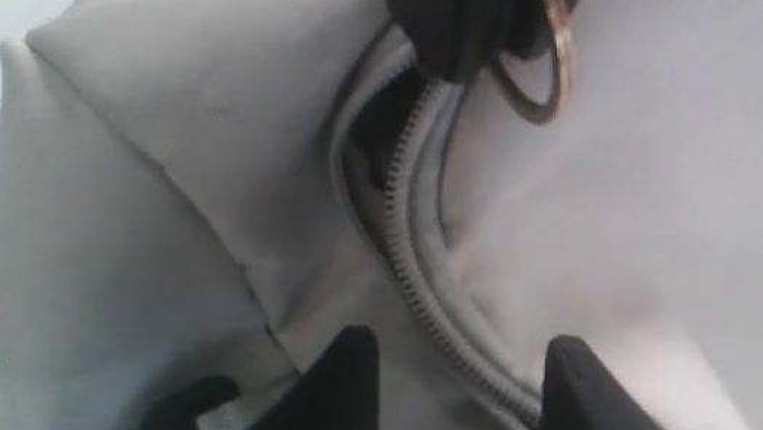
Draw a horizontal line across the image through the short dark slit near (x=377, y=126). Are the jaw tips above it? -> No
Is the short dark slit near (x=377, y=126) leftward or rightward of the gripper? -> Left
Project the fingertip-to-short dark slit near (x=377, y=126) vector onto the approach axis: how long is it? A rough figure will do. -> 1 inch
